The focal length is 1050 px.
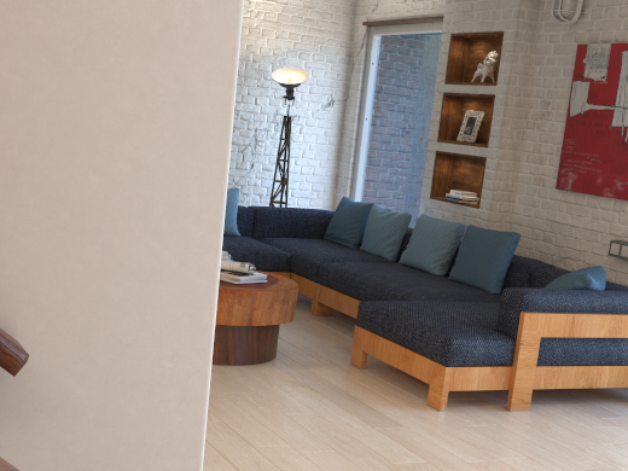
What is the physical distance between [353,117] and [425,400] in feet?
15.8

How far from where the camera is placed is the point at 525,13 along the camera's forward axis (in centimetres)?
753

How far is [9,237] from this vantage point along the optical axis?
151cm

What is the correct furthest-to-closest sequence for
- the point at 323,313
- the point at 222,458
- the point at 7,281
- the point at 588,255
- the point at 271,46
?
the point at 271,46, the point at 323,313, the point at 588,255, the point at 222,458, the point at 7,281

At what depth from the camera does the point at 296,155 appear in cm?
997

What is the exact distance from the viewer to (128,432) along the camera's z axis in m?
1.62

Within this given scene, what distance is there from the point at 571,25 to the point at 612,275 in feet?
5.71

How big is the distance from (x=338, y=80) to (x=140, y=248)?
28.2 feet

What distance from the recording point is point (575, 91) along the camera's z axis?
7121 millimetres

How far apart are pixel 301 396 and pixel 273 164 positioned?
475 centimetres

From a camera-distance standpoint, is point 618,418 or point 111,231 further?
point 618,418

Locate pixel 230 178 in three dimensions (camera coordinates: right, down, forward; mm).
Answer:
(-768, -512, 9714)

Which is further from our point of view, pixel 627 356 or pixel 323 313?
pixel 323 313

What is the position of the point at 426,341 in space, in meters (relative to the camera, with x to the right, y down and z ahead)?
(0.59, 0.56, 5.50)

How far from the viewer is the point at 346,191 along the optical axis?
1002cm

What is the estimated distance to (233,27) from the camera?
1.61 meters

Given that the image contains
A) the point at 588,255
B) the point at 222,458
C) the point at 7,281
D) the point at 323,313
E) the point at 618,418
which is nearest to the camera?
the point at 7,281

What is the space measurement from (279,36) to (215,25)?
27.1ft

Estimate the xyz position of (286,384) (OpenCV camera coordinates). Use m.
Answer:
(-0.15, 0.80, 5.60)

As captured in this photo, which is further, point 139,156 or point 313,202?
point 313,202

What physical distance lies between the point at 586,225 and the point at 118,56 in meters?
5.82

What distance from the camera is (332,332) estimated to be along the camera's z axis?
7.16m

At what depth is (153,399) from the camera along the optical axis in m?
1.64
